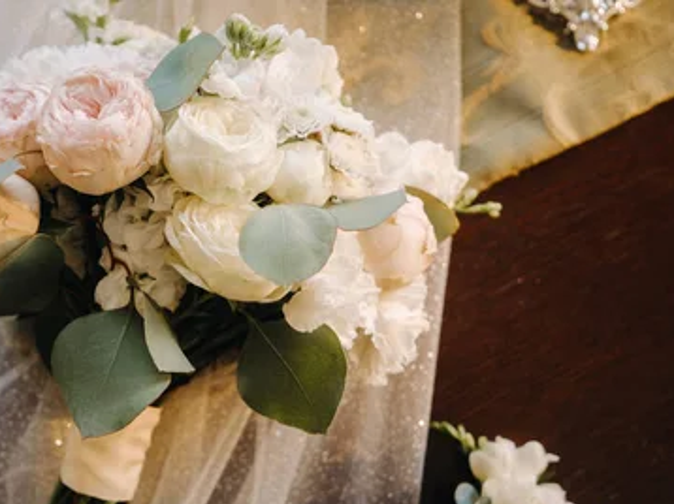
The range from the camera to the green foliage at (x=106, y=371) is 567 mm.
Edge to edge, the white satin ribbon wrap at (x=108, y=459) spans 41 mm.
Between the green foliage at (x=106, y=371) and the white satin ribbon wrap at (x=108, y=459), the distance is 79 mm.
